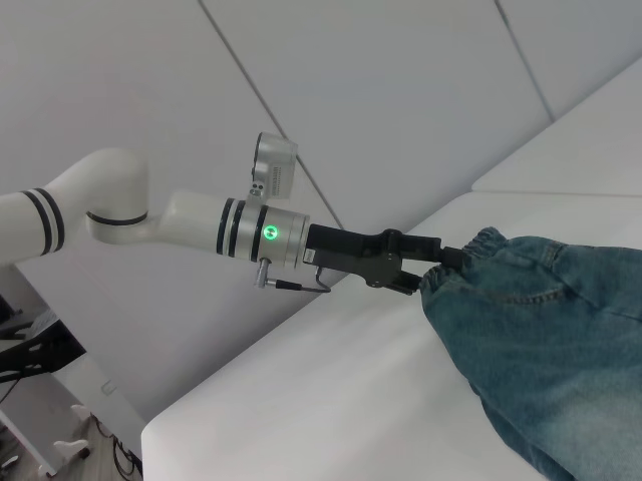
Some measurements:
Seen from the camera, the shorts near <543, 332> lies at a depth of 472 mm.
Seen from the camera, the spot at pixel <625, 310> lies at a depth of 446 mm.
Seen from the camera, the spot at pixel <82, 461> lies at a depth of 2416 mm.
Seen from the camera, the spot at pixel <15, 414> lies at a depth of 2456 mm.
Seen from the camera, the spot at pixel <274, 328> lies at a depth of 870 mm.
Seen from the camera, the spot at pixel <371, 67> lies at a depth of 844 mm.
